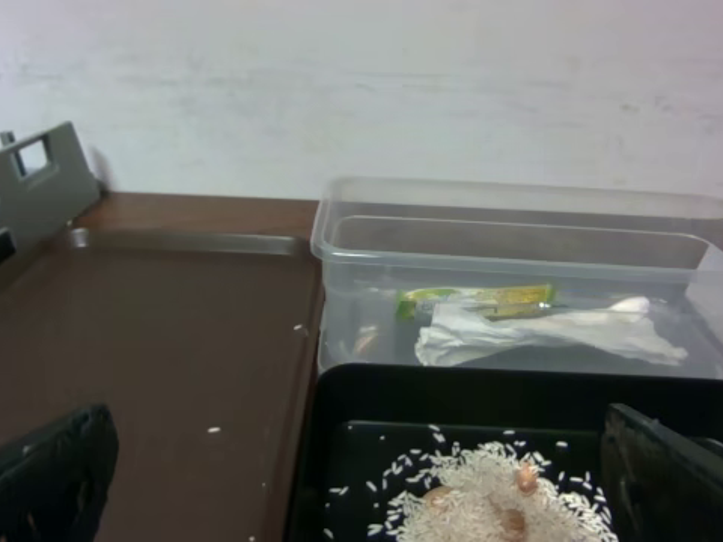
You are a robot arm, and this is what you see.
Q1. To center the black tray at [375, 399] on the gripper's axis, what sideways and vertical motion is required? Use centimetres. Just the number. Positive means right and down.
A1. 1.5, 12.9

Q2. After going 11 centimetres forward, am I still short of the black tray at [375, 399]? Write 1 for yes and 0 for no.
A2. 1

